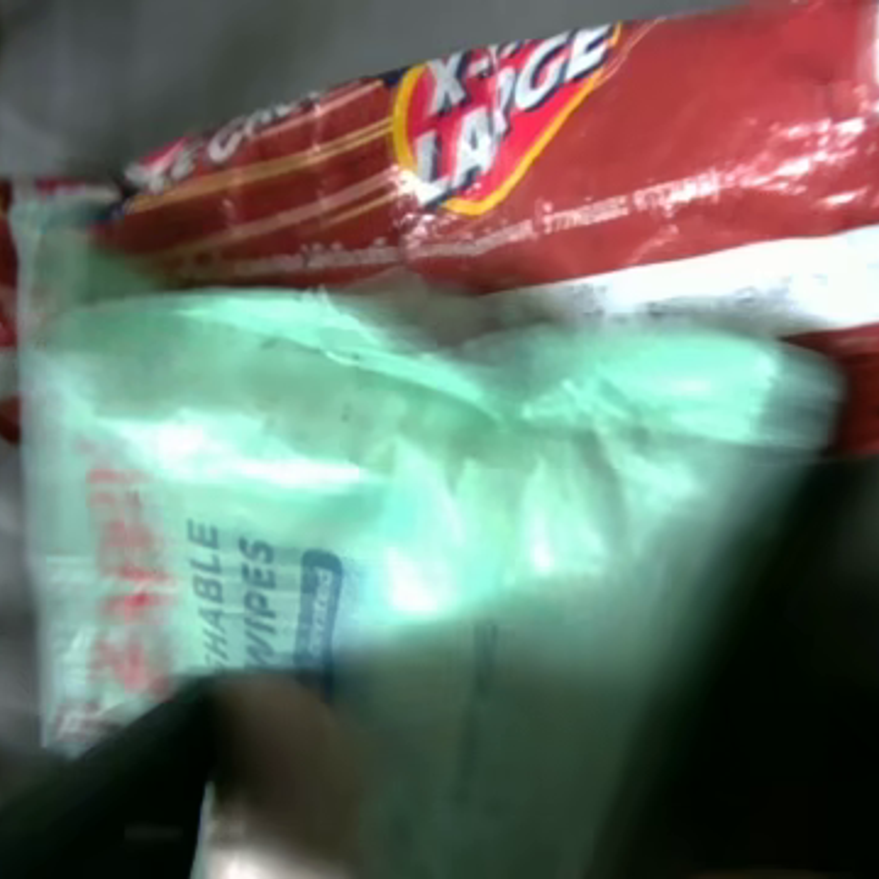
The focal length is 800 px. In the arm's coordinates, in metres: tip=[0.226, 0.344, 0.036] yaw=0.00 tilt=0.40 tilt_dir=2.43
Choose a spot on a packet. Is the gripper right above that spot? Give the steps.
Packet: at (365, 509)
Going straight down, the gripper lands at: (512, 721)
Offset right in the image ~ -0.013 m
Offset up in the image ~ 0.028 m
Image right, in the arm's axes = (cos(yaw), sin(yaw)) = (cos(0.00), sin(0.00)) = (1.000, 0.000)
Image up, in the arm's axes = (-sin(yaw), cos(yaw)) = (0.000, 1.000)
Move = offset right * image right + offset up * image up = -0.013 * (1.000, 0.000) + 0.028 * (0.000, 1.000) = (-0.013, 0.028) m
Goal = tip + move = (0.226, 0.344) + (-0.013, 0.028) = (0.213, 0.372) m
Distance to move = sqrt((-0.013)**2 + 0.028**2) = 0.031 m
Lined up (within 0.02 m)? 0.031 >= 0.02, so no
